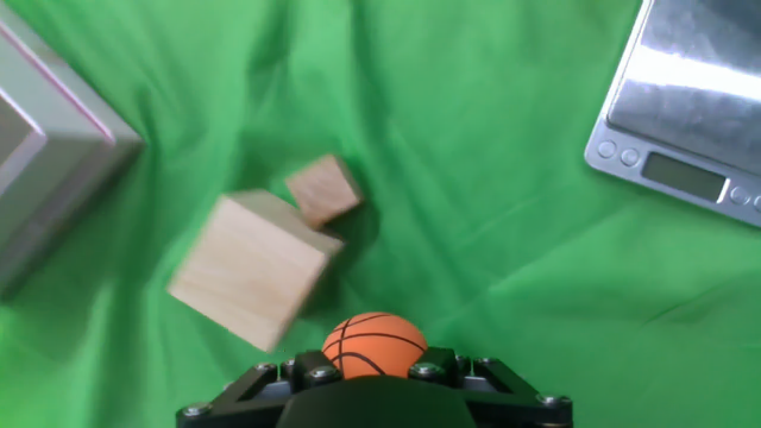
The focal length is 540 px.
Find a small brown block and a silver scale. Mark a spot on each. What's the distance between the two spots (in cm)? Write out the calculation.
Small brown block: pixel (321, 189), depth ≈ 28.9 cm
Silver scale: pixel (693, 107), depth ≈ 28.2 cm
Gap in the image plane ≈ 20.0 cm
Depth gap = 28.9 - 28.2 = 0.7 cm
Distance = √(gap in the image plane² + depth gap²) = √(20.0² + 0.7²) = 20.0 cm
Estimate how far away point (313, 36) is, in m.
0.311
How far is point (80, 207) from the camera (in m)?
0.328
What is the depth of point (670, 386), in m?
0.301
